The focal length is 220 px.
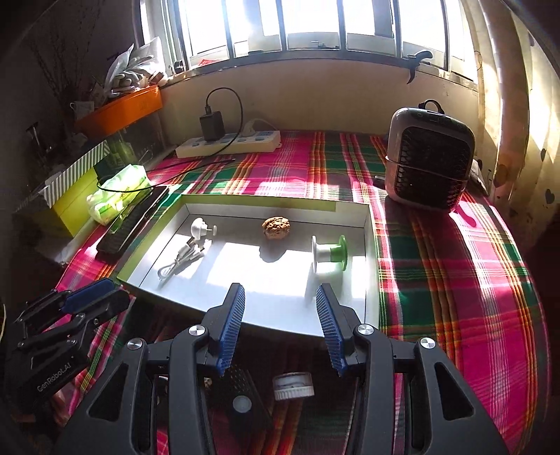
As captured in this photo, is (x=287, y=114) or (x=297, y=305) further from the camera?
(x=287, y=114)

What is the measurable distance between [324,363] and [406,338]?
74mm

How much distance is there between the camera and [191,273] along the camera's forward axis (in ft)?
0.714

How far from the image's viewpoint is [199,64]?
1.563 feet

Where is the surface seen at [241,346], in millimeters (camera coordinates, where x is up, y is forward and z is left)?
(-93, 159, 31)

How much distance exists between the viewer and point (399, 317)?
15.9 centimetres

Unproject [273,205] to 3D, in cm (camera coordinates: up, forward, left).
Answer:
(3.3, 24.9, 0.6)

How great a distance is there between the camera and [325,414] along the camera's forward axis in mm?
113

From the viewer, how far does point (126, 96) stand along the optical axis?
1.099ft

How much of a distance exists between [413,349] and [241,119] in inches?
22.82

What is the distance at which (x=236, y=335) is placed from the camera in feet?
0.304

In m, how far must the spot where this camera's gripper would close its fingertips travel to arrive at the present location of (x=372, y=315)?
0.074

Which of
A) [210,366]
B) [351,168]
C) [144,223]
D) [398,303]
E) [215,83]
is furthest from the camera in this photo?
[215,83]

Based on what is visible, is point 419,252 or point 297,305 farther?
point 419,252

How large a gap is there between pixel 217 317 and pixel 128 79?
0.565 m

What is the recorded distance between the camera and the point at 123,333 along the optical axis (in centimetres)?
16.8

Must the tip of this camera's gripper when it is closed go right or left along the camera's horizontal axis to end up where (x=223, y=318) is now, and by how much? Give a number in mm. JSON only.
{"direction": "left", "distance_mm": 25}

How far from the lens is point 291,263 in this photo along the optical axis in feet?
0.706

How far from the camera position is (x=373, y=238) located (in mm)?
181

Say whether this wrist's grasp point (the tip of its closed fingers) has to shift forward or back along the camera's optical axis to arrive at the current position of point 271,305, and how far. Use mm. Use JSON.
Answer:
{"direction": "forward", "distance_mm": 55}

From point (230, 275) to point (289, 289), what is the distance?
62mm

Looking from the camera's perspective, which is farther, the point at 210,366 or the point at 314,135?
the point at 314,135

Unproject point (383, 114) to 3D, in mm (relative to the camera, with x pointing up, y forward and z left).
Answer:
(298, 426, -259)

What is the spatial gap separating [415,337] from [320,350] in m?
0.085

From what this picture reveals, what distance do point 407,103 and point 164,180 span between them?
59.4 centimetres

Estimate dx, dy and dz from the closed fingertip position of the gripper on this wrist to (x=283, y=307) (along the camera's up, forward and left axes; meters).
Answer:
(-0.027, 0.053, -0.003)

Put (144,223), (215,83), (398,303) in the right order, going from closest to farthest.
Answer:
(398,303), (144,223), (215,83)
